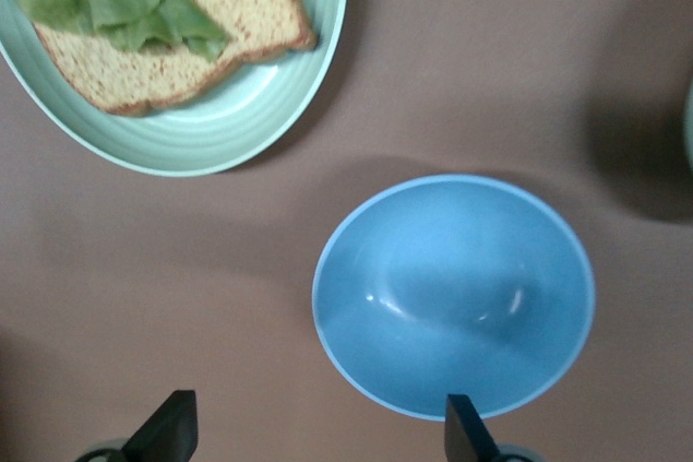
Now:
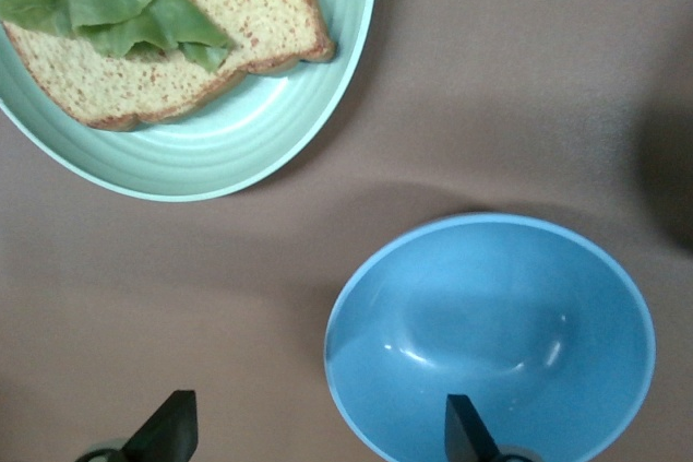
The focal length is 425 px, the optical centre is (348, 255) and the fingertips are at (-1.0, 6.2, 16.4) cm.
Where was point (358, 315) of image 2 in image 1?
[341, 270]
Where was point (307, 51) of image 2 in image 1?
[292, 42]
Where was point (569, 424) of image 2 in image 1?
[525, 362]
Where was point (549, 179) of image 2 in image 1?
[509, 149]
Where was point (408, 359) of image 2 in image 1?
[388, 311]
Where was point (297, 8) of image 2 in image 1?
[282, 4]
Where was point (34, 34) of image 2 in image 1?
[60, 34]
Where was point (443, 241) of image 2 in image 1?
[416, 201]
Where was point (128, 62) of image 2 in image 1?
[140, 56]
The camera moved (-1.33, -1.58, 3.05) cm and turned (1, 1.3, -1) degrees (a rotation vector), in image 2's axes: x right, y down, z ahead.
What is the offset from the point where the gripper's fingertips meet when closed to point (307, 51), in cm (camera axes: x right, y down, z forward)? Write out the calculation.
Same point in image 1: (292, 42)
Lens distortion: small
Without the rotation = (292, 42) rotated by (-1, -1.3, 1) degrees = (286, 50)
Disparity in x = 286 - 307 = -21 px
Pixels from centre = 286 - 348 = -62 px
Depth = (focal length * move right - pixels from centre * move ahead) / disparity = (425 * (-1.33) - (-62) * 3.05) / (-21) = (-565.25 - (-189.1)) / (-21) = -376.15 / (-21) = 17.9 cm
Right of the camera = (x - centre x) * depth / focal length = (307 - 348) * 17.9 / 425 = -1.7 cm
Down from the camera = (y - centre y) * depth / focal length = (51 - 255) * 17.9 / 425 = -8.6 cm
From the fingertips = (right, down, depth) - fingertips = (-1.7, -8.6, 17.9) - (-1.0, 6.2, 16.4) = (-0.7, -14.8, 1.5) cm
Would the fingertips close on that exact spot? no
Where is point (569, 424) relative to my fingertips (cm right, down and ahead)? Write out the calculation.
Same point in image 1: (525, 362)
Lens distortion: small
Without the rotation = (525, 362) rotated by (-1, -1.3, 1) degrees = (513, 372)
Disparity in x = 513 - 569 = -56 px
Pixels from centre = 513 - 348 = 165 px
Depth = (focal length * move right - pixels from centre * move ahead) / disparity = (425 * (-1.33) - 165 * 3.05) / (-56) = (-565.25 - 503.25) / (-56) = -1068.5 / (-56) = 19.1 cm
Right of the camera ≈ 10.1 cm
Down from the camera ≈ 7.7 cm
From the fingertips = (right, down, depth) - fingertips = (10.1, 7.7, 19.1) - (-1.0, 6.2, 16.4) = (11.1, 1.5, 2.7) cm
Would the fingertips close on that exact spot? no
